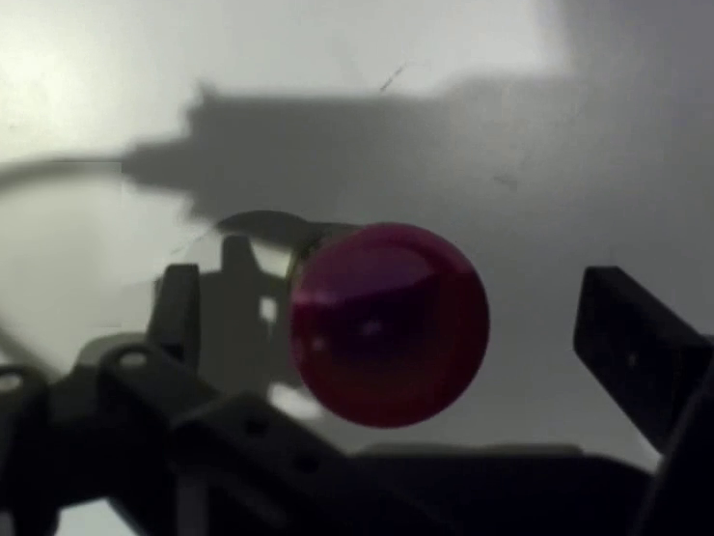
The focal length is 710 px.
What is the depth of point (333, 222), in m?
0.229
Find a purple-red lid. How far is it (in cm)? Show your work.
Location: (399, 352)
Edges: (389, 223), (389, 427)
Size in the image = 427 - 223 = 204 px
Actual size ≈ 5.3 cm
Depth = focal length × actual size / size in the image = 710 × 5.3 / 204 = 18.4 cm
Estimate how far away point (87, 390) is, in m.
0.114
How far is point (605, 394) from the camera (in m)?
0.245
